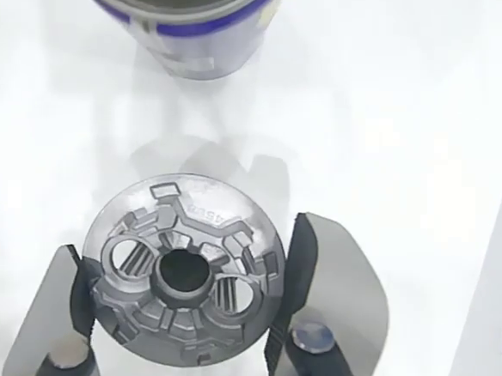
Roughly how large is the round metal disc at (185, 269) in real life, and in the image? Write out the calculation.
True size: about 5.0 cm
Edges: (91, 289), (283, 250)
Size in pixels = sqrt((283 - 91)^2 + (289 - 250)^2) = 196 px
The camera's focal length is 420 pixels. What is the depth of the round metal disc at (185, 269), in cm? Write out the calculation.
Distance from the camera = focal length * true size / size in pixels = 420 * 5.0 / 196 = 10.7 cm
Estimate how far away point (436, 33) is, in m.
0.142
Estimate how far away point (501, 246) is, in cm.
73.4
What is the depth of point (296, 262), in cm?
10.8
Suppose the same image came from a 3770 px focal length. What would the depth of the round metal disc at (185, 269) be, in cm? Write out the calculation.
Distance from the camera = focal length * true size / size in pixels = 3770 * 5.0 / 196 = 96.2 cm
